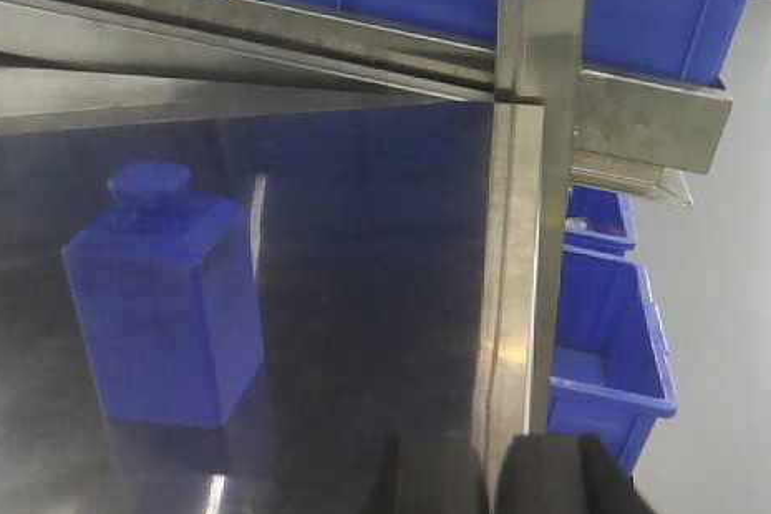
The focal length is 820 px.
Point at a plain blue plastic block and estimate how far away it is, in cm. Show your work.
Location: (160, 276)
Edges: (146, 161), (178, 422)
Span in pixels = sqrt((178 - 146)**2 + (422 - 161)**2) = 263 px
Physical span ~ 9.4 cm
Depth = focal length * physical span / span in pixels = 820 * 9.4 / 263 = 29.3 cm
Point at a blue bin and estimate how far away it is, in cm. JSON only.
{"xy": [620, 330], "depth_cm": 130.1}
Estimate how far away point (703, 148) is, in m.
0.702
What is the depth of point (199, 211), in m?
0.289
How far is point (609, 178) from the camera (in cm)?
74.0
